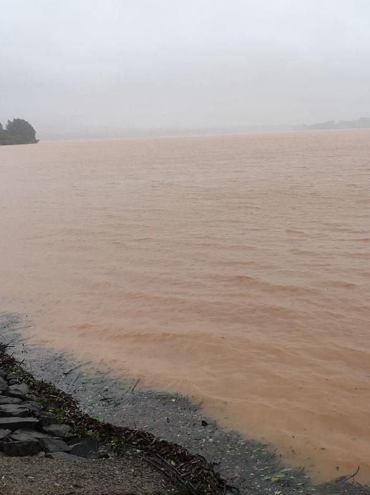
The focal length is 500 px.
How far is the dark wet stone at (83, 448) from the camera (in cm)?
454.3
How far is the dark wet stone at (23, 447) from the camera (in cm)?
425.0
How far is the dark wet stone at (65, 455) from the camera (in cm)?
423.8
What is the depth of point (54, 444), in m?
4.44
